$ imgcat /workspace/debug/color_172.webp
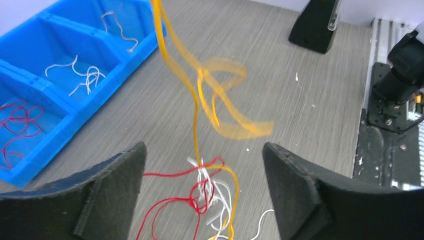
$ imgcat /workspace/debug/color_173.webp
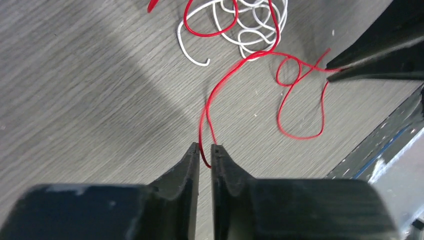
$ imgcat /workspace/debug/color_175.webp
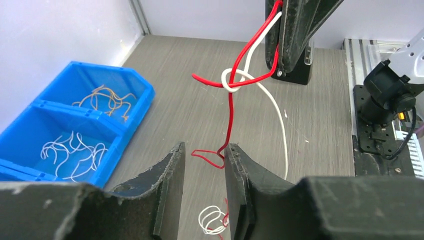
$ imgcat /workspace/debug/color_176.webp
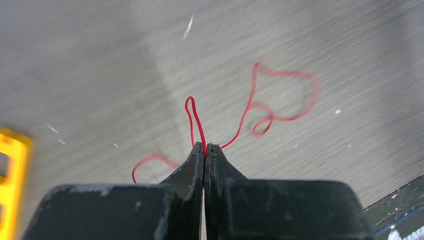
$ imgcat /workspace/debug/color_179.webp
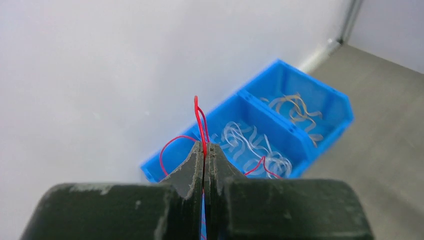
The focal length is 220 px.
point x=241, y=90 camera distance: 55.4 cm.
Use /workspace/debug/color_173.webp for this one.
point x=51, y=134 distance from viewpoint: 13.8 cm.
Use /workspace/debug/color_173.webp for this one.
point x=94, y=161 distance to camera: 15.6 cm.
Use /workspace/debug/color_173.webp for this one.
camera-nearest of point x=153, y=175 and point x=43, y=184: Point x=43, y=184.
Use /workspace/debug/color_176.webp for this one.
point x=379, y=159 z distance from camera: 35.3 cm.
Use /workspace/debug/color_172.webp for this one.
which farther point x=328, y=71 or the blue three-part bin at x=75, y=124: Point x=328, y=71.
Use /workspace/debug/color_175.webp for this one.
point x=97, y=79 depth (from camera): 61.6 cm.
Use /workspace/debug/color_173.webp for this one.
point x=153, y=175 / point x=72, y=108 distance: 8.1 cm.
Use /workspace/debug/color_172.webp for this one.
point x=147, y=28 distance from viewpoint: 57.3 cm.
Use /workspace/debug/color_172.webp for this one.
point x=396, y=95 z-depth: 44.1 cm.
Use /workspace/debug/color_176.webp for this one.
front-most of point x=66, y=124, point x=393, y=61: Point x=66, y=124.
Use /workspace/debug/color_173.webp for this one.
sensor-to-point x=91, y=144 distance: 15.1 cm.
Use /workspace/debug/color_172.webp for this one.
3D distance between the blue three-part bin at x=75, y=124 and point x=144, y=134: 13.2 cm.
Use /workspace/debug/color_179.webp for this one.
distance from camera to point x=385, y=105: 58.1 cm.
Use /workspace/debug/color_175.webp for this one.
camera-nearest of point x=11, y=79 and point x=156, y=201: Point x=156, y=201.
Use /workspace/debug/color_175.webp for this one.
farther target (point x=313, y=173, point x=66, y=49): Point x=66, y=49.
